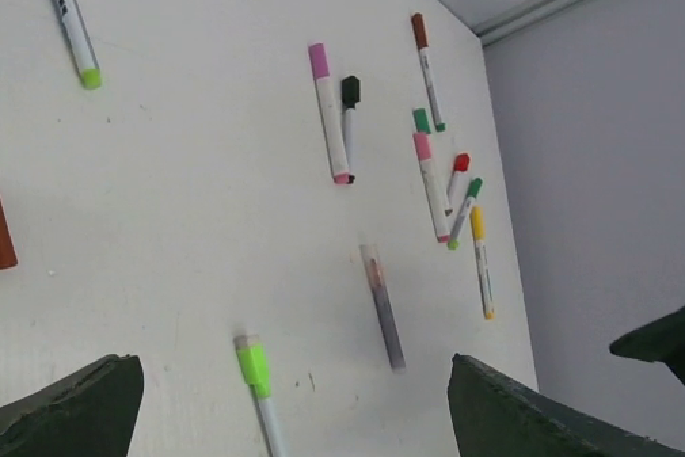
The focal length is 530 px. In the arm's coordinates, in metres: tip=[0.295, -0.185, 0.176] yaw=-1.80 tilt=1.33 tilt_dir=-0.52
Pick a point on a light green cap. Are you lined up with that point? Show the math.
Light green cap: pixel (250, 350)
Going straight down, the gripper lands at: (43, 409)
Gap right in the image ≈ 0.118 m
Gap up in the image ≈ 0.048 m
Image right, in the arm's axes = (cos(yaw), sin(yaw)) = (cos(-1.80), sin(-1.80)) = (-0.227, -0.974)
Image up, in the arm's axes = (-sin(yaw), cos(yaw)) = (0.974, -0.227)
Move = gap right × image right + gap up × image up = 0.118 × (-0.227, -0.974) + 0.048 × (0.974, -0.227) = (0.020, -0.126) m
Target = tip + move = (0.295, -0.185) + (0.020, -0.126) = (0.315, -0.311) m
Length of the move = √(0.020² + (-0.126)²) = 0.128 m
Lined up (within 0.02 m)? 0.128 ≥ 0.02, so no
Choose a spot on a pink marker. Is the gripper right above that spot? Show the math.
Pink marker: pixel (331, 110)
Going straight down, the gripper lands at: (43, 409)
Gap right in the image ≈ 0.192 m
Gap up in the image ≈ 0.269 m
Image right, in the arm's axes = (cos(yaw), sin(yaw)) = (cos(-1.80), sin(-1.80)) = (-0.227, -0.974)
Image up, in the arm's axes = (-sin(yaw), cos(yaw)) = (0.974, -0.227)
Move = gap right × image right + gap up × image up = 0.192 × (-0.227, -0.974) + 0.269 × (0.974, -0.227) = (0.218, -0.248) m
Target = tip + move = (0.295, -0.185) + (0.218, -0.248) = (0.513, -0.433) m
Length of the move = √(0.218² + (-0.248)²) = 0.330 m
Lined up (within 0.02 m)? 0.330 ≥ 0.02, so no
